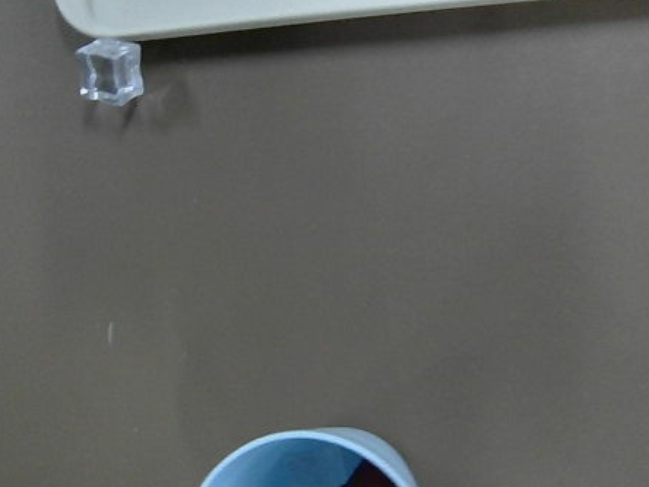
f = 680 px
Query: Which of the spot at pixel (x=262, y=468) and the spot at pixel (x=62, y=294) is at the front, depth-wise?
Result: the spot at pixel (x=262, y=468)
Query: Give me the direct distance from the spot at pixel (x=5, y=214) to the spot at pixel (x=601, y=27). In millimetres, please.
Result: approx. 280 millimetres
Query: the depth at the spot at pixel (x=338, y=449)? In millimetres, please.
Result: approx. 270 millimetres
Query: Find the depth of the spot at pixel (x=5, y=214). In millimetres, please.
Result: approx. 319 millimetres
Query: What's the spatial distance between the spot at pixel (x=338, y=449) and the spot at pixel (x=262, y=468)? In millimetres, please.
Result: approx. 39 millimetres
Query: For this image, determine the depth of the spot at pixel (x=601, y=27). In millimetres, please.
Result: approx. 281 millimetres
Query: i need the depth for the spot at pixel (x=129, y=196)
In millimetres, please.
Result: approx. 309 millimetres
